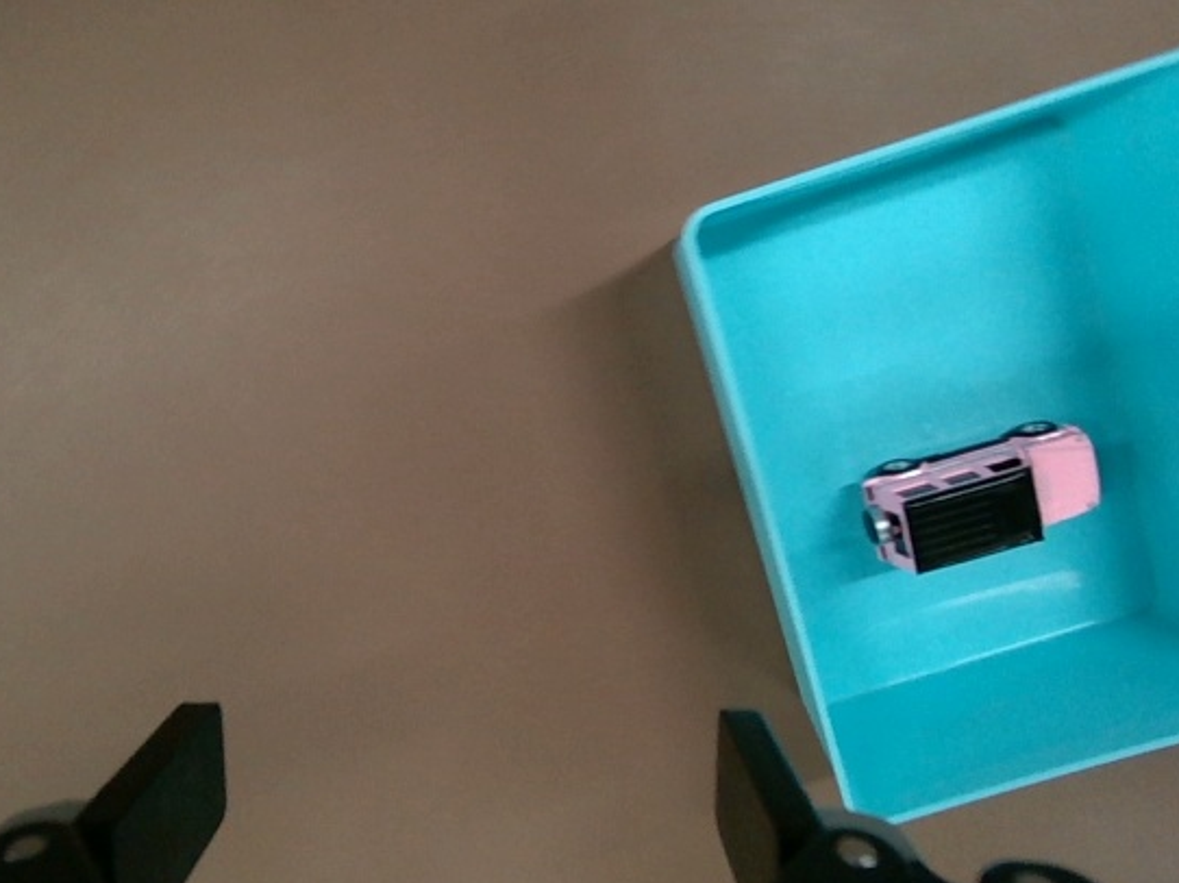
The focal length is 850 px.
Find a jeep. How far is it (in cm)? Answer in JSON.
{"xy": [979, 501], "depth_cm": 43.7}
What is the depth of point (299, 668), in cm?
50.8
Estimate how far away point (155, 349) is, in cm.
47.3
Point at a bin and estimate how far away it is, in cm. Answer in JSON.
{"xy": [745, 462], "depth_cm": 43.1}
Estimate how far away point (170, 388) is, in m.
0.477
